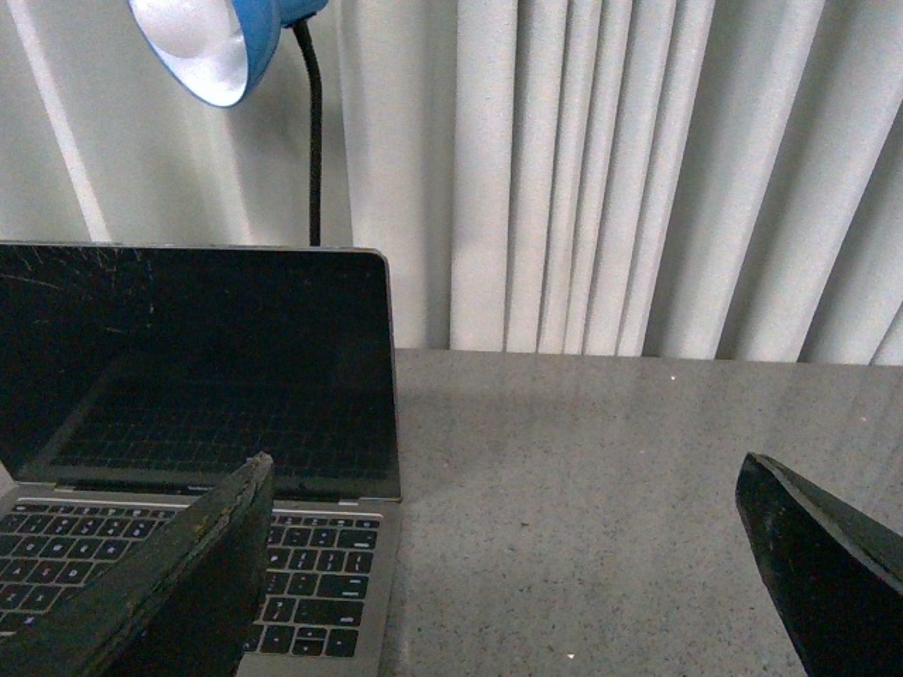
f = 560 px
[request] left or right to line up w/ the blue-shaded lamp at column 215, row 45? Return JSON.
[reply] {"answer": "left"}
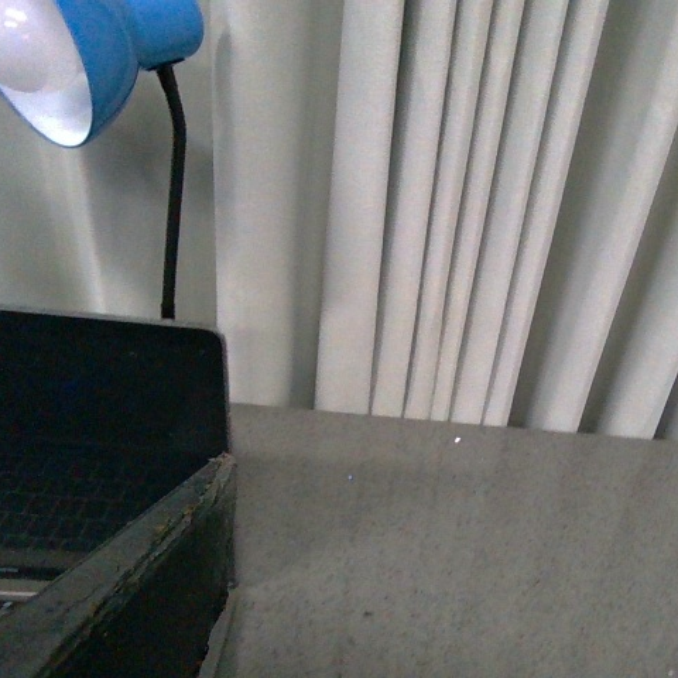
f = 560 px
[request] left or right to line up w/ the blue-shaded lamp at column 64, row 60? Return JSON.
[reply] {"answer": "left"}
